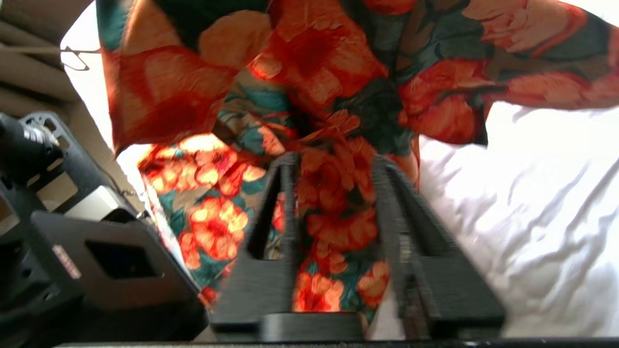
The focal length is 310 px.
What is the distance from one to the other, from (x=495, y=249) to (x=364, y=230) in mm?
185

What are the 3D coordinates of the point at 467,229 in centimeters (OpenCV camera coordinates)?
(22.7, 8.0, 44.6)

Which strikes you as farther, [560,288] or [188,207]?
[188,207]

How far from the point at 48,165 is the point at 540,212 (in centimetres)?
86.9

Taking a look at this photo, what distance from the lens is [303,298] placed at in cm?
46.9

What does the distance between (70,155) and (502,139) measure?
2.565 ft

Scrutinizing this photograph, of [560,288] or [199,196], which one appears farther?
[199,196]

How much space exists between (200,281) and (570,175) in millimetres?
582

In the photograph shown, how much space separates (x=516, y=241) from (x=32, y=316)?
55.3 cm

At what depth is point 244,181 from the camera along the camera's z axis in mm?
525

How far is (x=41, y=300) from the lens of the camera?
279 millimetres

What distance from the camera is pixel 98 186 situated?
58.8 centimetres

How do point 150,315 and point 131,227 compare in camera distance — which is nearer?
point 150,315

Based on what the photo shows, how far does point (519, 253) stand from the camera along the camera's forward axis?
426 millimetres

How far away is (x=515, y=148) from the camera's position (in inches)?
17.36

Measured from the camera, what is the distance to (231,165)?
528 millimetres

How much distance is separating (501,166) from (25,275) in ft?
1.883

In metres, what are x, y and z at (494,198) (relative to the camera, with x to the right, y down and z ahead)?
(0.264, 0.036, 0.441)

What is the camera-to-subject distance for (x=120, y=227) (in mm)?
488

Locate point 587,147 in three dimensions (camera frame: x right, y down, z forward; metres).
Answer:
(0.379, -0.036, 0.419)

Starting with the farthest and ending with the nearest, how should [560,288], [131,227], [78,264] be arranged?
[131,227]
[560,288]
[78,264]

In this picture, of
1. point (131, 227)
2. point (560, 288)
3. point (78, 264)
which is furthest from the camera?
point (131, 227)

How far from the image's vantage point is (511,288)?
1.386 ft
